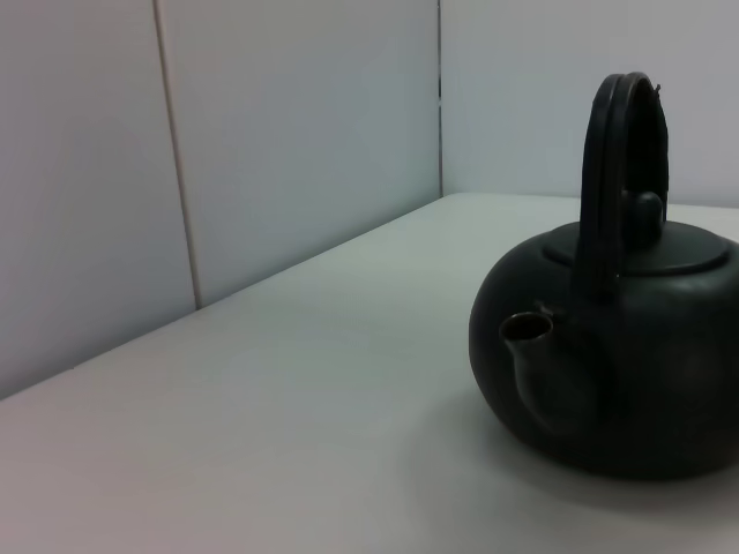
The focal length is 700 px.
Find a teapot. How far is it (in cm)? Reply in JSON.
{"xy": [612, 347], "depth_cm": 25.0}
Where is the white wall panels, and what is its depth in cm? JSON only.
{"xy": [232, 151], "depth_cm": 51.5}
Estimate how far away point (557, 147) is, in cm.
74.0
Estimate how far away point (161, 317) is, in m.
0.48
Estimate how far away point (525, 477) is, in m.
0.29
